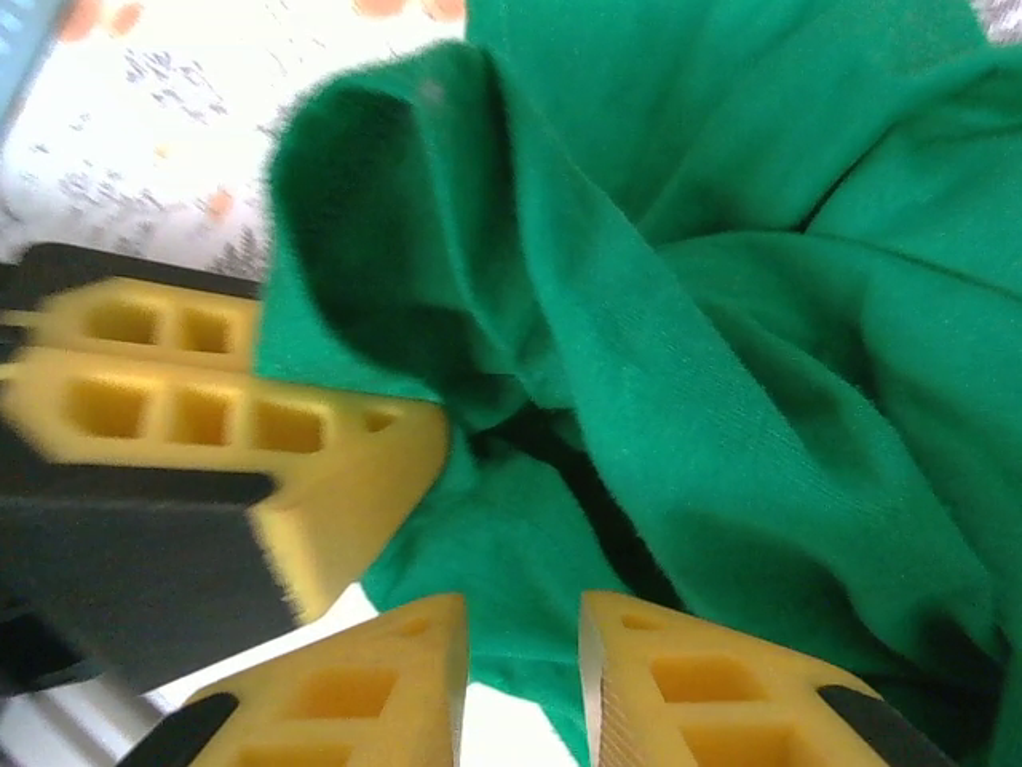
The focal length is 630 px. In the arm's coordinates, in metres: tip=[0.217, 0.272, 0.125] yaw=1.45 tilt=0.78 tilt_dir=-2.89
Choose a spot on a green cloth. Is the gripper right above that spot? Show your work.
Green cloth: pixel (705, 235)
Where the gripper would land: (641, 586)
Error right in the image: about 0.031 m
Error up in the image: about 0.084 m
Image right, in the arm's axes = (cos(yaw), sin(yaw)) = (cos(1.45), sin(1.45)) = (0.121, 0.993)
Image up, in the arm's axes = (-sin(yaw), cos(yaw)) = (-0.993, 0.121)
Move = error right * image right + error up * image up = 0.031 * (0.121, 0.993) + 0.084 * (-0.993, 0.121) = (-0.080, 0.041) m
Target = tip + move = (0.217, 0.272) + (-0.080, 0.041) = (0.137, 0.313) m
Length of the move = sqrt((-0.080)^2 + 0.041^2) = 0.090 m
Lined up (within 0.02 m)? 0.090 >= 0.02, so no
